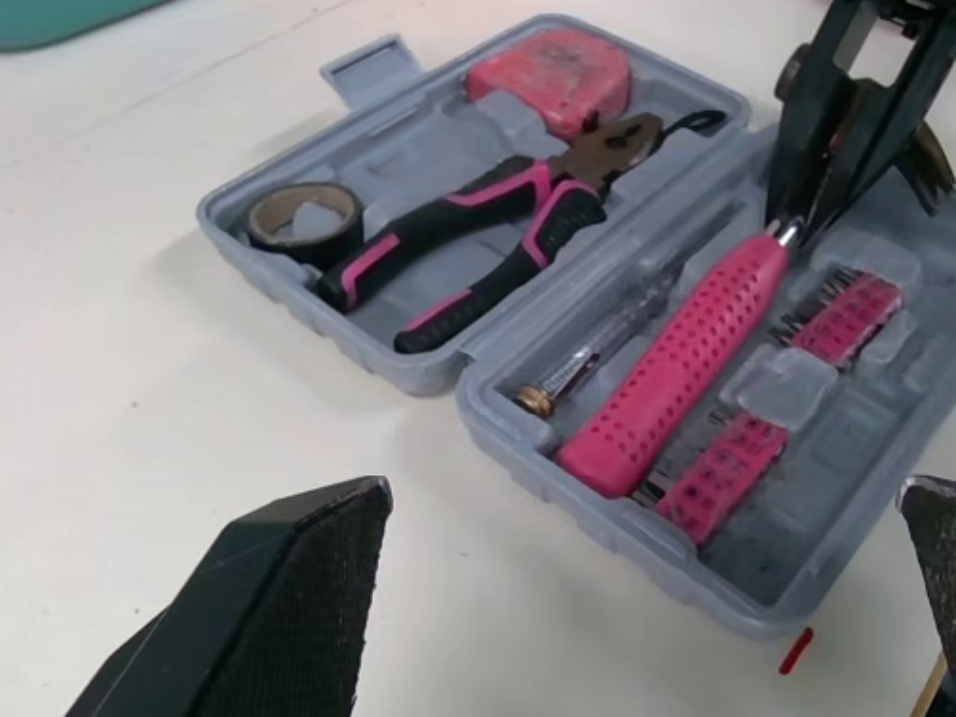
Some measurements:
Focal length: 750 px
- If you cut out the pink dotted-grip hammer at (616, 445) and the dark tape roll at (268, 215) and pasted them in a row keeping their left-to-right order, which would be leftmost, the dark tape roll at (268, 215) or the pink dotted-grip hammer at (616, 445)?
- The dark tape roll
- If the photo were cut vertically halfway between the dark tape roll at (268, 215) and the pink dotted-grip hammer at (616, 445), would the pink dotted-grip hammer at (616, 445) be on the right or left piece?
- Right
